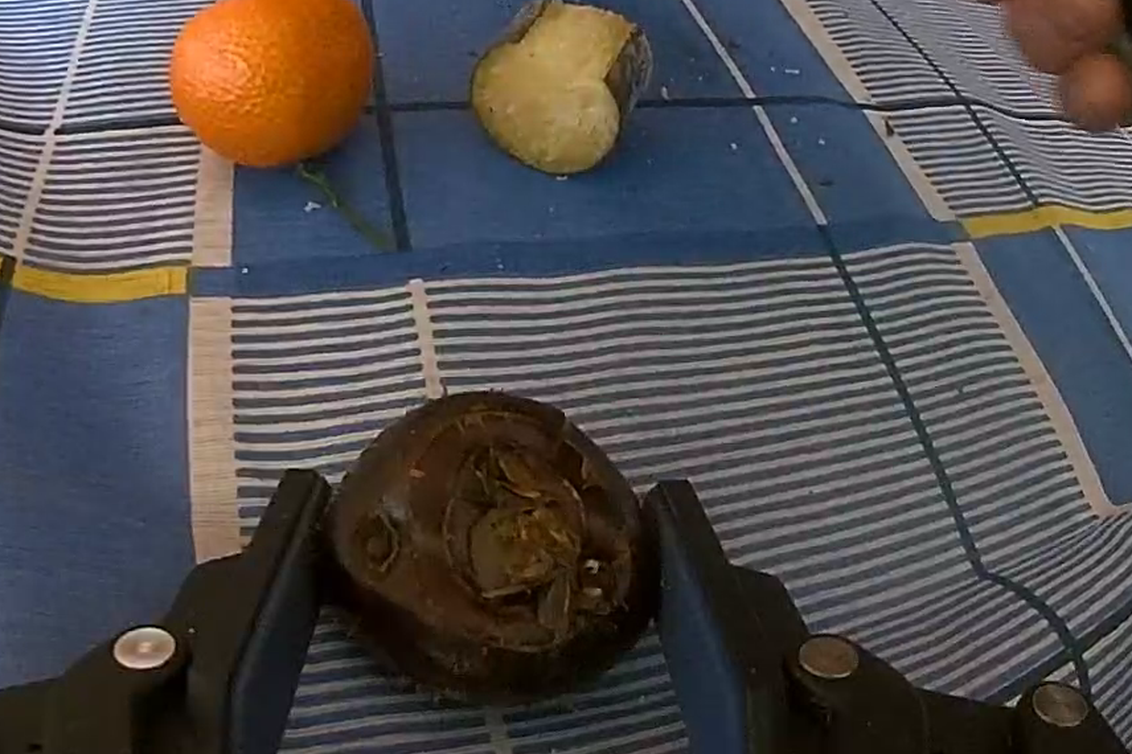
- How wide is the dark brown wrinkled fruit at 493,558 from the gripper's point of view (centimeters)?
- Side to side, the width of the dark brown wrinkled fruit at 493,558 is about 4.0 cm.
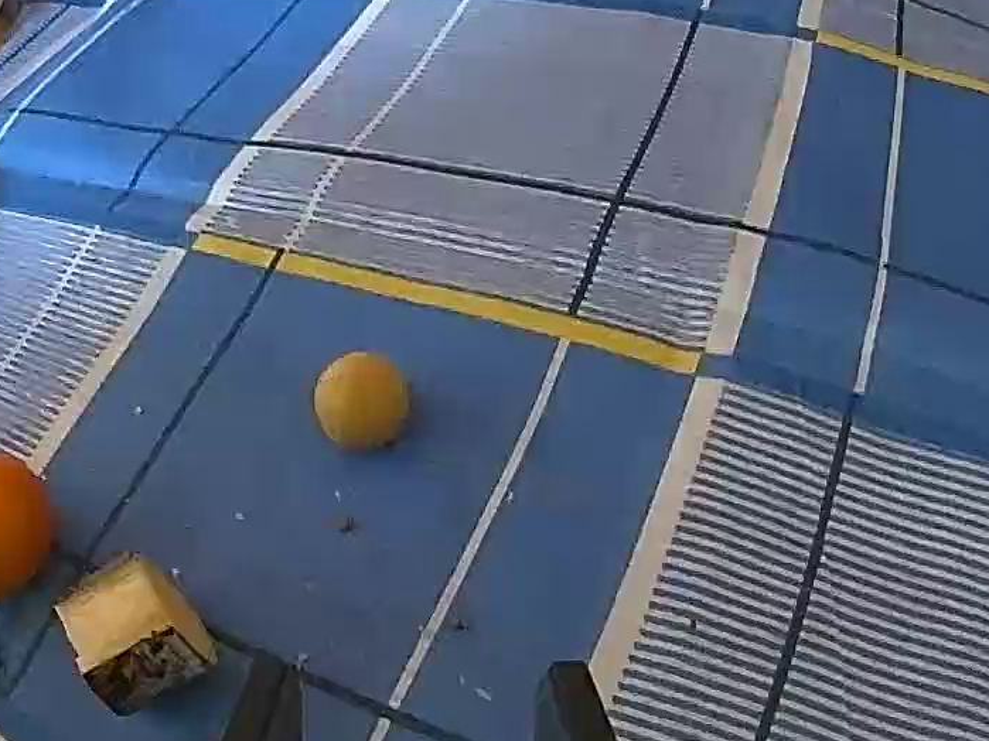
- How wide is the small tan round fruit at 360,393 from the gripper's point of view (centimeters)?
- Side to side, the width of the small tan round fruit at 360,393 is about 2.4 cm.
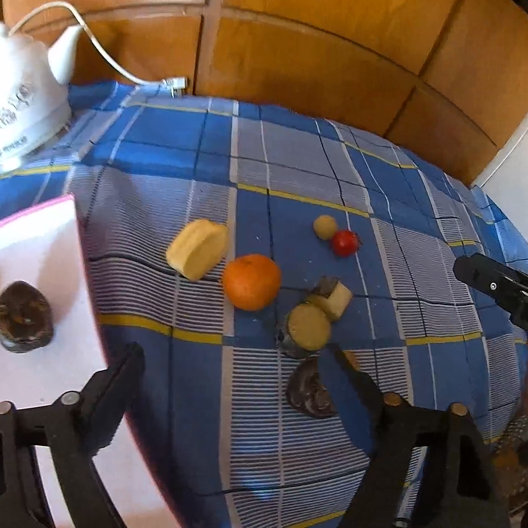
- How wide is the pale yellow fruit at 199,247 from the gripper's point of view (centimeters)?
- Side to side, the width of the pale yellow fruit at 199,247 is about 4.6 cm.
